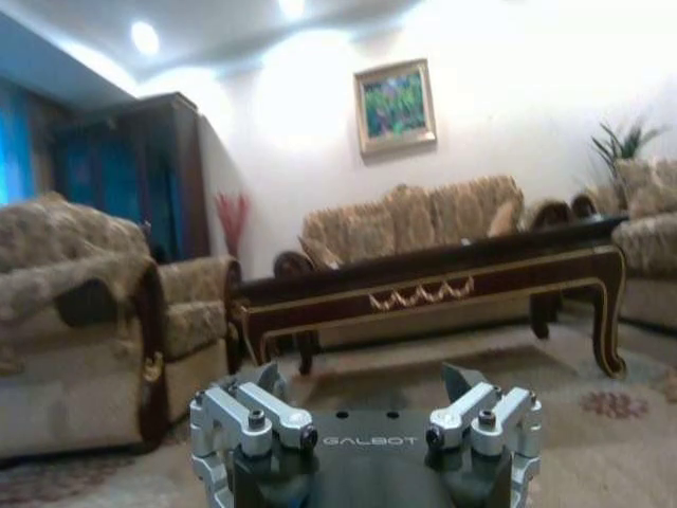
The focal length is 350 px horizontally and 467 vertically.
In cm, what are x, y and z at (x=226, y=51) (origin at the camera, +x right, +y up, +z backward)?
(-129.7, 174.3, -383.4)

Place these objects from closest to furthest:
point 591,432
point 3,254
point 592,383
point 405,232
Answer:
point 591,432 → point 592,383 → point 3,254 → point 405,232

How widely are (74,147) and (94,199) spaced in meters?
0.51

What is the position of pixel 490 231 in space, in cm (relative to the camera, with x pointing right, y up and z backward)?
(124.6, 17.1, -287.7)

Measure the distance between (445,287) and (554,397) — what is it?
0.51 metres

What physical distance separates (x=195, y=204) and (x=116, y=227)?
1431mm

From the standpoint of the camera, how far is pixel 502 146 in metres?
3.41

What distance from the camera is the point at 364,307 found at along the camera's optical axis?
1541 millimetres

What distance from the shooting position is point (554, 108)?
333.5 cm

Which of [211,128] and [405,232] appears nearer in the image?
[405,232]

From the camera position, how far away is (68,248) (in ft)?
6.01

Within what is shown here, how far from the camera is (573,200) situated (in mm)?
2321

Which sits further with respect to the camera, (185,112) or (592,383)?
(185,112)

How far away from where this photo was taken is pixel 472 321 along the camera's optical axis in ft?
8.46

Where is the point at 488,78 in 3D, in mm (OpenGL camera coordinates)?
(1468, 1353, -3434)

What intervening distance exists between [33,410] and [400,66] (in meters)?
3.48

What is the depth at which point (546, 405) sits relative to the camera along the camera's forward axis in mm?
1260

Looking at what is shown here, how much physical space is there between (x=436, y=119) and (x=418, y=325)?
69.49 inches

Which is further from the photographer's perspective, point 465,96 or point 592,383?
point 465,96

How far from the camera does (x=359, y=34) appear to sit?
3.63 metres

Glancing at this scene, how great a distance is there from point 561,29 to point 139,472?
423.6 centimetres

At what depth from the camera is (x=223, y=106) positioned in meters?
3.84

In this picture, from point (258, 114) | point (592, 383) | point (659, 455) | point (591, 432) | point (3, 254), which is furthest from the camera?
point (258, 114)
